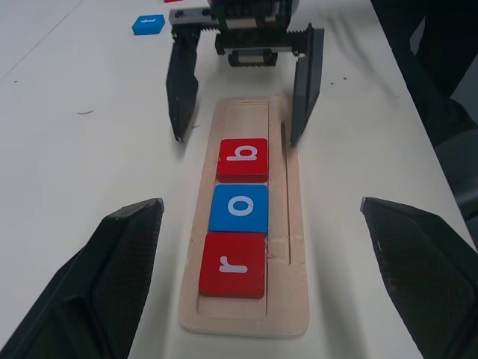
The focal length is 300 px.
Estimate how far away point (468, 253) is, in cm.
6.4
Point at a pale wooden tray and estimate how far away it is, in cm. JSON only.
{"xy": [279, 314], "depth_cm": 14.2}
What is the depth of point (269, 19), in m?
0.184
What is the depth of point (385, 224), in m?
0.088
